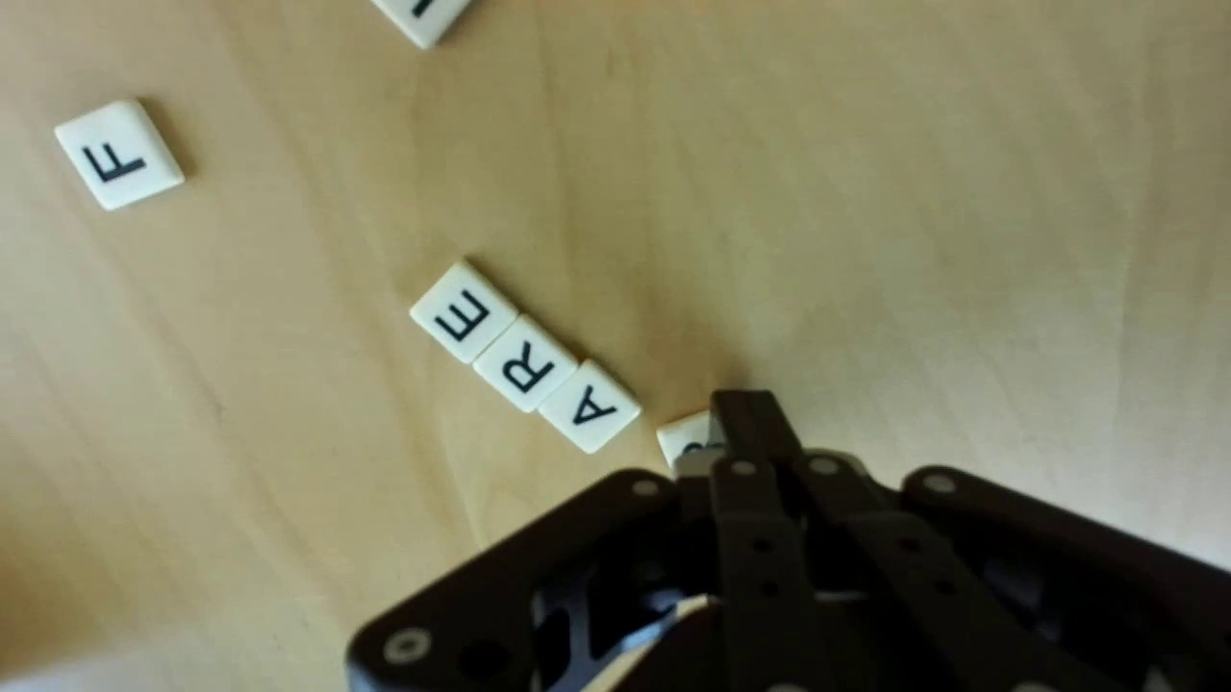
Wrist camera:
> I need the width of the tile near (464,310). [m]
0.018
